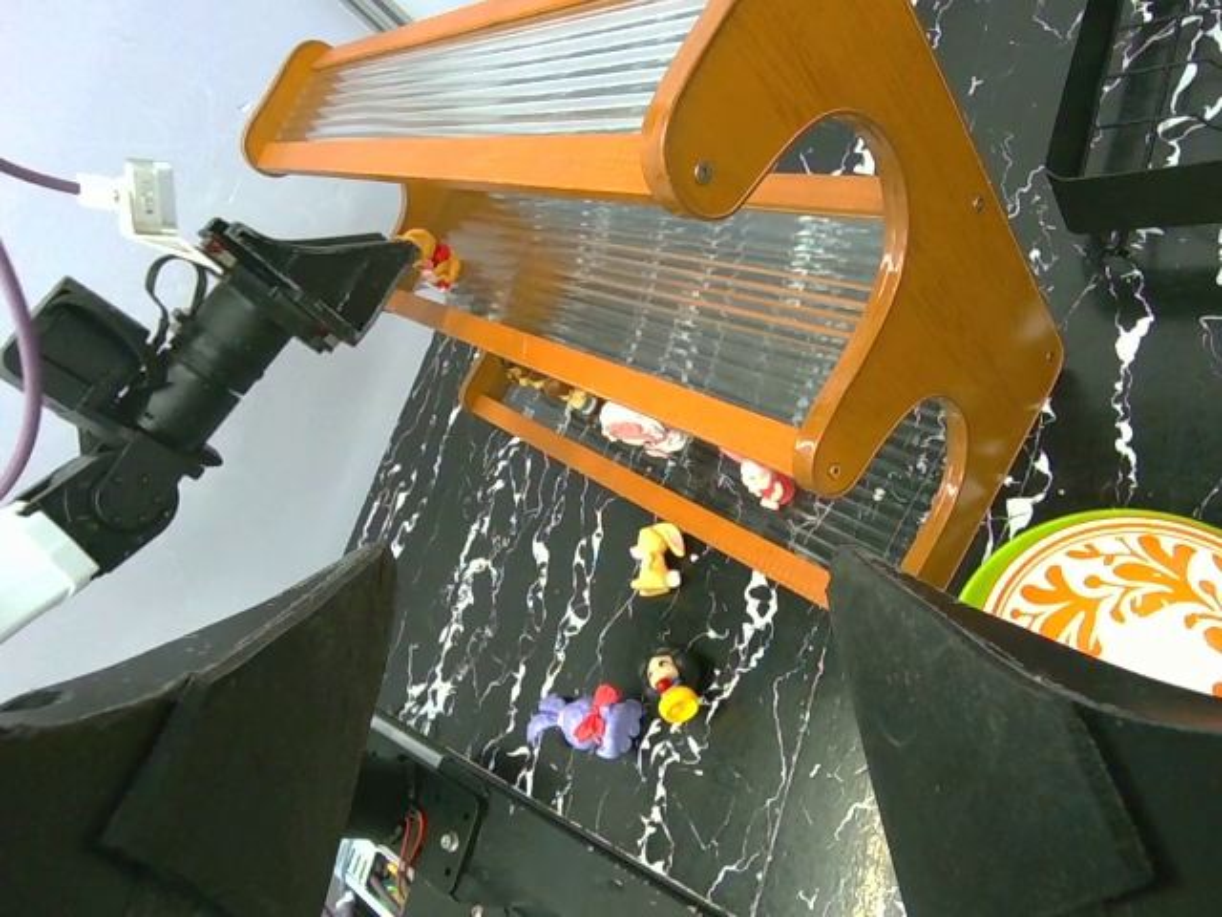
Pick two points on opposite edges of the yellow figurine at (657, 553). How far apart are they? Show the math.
True size ~ 5.0 cm
Opposite edges: (656, 524), (660, 594)
Apparent size = sqrt((660 - 656)**2 + (594 - 524)**2) = 70 px
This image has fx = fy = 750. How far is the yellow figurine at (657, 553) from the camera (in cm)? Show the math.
Depth = focal length * true size / apparent size = 750 * 5.0 / 70 = 53.6 cm
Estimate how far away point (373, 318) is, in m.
0.512
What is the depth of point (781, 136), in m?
0.226
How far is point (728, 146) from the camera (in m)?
0.214
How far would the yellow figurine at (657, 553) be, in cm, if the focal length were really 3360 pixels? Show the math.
Depth = focal length * true size / apparent size = 3360 * 5.0 / 70 = 240.0 cm
